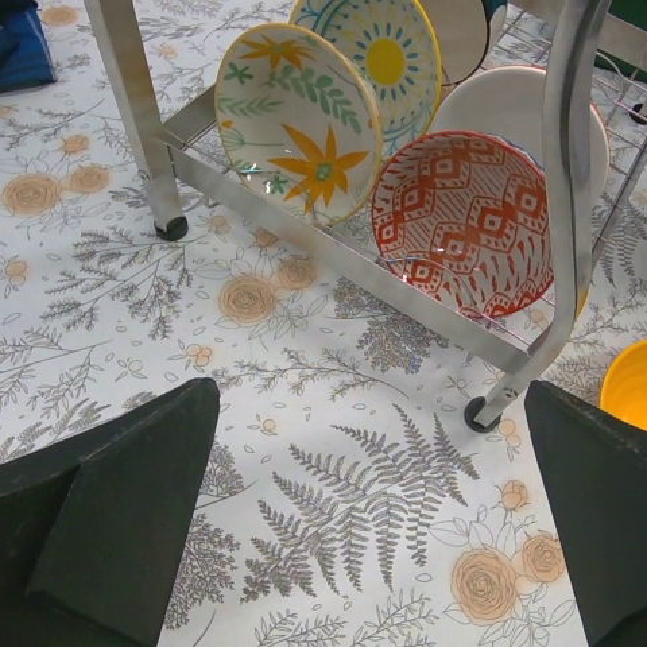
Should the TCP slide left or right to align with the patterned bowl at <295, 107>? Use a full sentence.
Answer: To line up with the patterned bowl at <295, 107>, the gripper must shift left.
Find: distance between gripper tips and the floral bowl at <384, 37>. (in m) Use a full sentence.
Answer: The floral bowl at <384, 37> is located 0.314 m from the end effector's fingertips.
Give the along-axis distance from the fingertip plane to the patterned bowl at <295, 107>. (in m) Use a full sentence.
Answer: Looking down the gripper's axis, the fingertips are behind the patterned bowl at <295, 107> by 0.261 m.
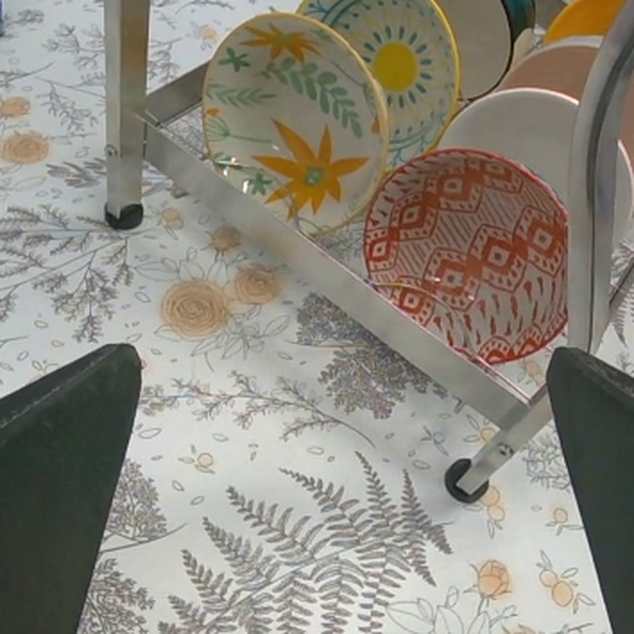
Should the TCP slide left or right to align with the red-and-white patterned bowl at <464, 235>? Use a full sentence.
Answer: To line up with the red-and-white patterned bowl at <464, 235>, the gripper must shift right.
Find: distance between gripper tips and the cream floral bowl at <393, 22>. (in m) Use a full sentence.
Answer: The cream floral bowl at <393, 22> is located 0.327 m from the end effector's fingertips.
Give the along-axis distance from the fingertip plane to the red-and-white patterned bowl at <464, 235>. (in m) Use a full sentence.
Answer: Looking down the gripper's axis, the fingertips are behind the red-and-white patterned bowl at <464, 235> by 0.191 m.
